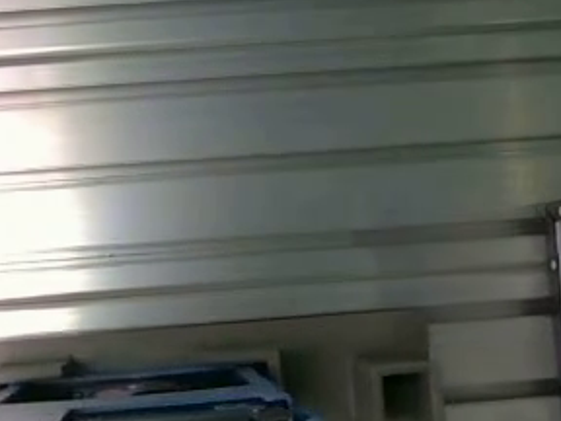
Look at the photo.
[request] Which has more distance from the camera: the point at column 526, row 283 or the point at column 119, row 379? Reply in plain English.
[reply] Of the point at column 119, row 379 and the point at column 526, row 283, the one farther from the camera is the point at column 526, row 283.
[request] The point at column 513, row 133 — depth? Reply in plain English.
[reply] Seen from the camera, the point at column 513, row 133 lies at a depth of 15.9 inches.
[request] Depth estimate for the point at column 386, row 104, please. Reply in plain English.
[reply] The point at column 386, row 104 sits 15.5 inches from the camera.
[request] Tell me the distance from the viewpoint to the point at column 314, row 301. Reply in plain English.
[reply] The estimated depth of the point at column 314, row 301 from the camera is 15.0 inches.
